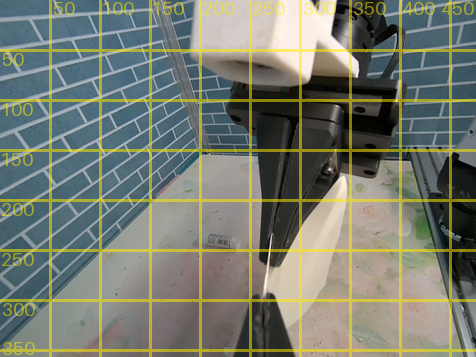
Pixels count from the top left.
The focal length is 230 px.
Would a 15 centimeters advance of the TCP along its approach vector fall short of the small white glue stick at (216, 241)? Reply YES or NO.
YES
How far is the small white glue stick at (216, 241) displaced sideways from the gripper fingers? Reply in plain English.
Around 9.1 centimeters left.
